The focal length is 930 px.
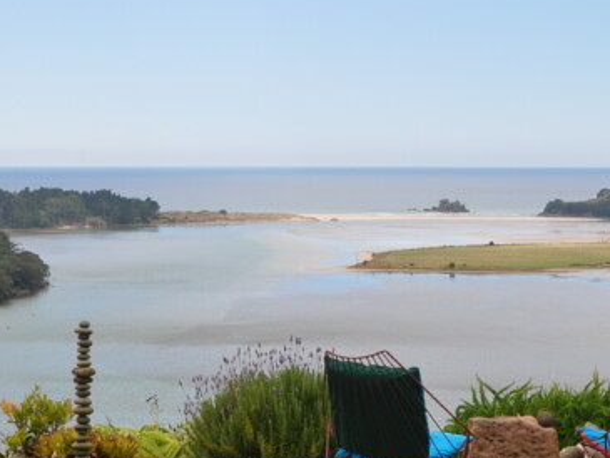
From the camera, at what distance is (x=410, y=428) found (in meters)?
5.55

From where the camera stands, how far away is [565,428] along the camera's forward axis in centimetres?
1011

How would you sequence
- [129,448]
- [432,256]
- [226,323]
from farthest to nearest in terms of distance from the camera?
[432,256], [226,323], [129,448]

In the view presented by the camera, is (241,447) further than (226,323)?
No

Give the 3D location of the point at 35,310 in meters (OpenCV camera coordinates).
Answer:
(-10.87, 3.30, 38.00)

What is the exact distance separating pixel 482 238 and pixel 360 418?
71.5 meters

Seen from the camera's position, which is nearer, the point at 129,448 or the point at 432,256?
the point at 129,448

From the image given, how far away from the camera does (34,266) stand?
4477cm

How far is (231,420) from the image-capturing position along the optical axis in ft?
32.3

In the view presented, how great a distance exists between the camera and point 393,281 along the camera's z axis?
159 ft

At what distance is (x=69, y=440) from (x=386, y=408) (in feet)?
15.2

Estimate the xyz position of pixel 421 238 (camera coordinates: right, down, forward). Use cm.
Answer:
(953, 77, 7546)

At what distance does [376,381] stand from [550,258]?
179ft

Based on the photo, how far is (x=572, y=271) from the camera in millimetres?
51311

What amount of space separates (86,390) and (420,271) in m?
44.5

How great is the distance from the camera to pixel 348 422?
5.77 m

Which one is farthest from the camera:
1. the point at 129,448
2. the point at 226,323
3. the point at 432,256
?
the point at 432,256

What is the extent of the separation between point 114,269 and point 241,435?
4507 centimetres

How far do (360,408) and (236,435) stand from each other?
14.6 feet

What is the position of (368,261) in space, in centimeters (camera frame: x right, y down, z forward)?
(383, 197, 5577)

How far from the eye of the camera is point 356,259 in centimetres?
5813

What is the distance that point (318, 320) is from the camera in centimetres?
3563
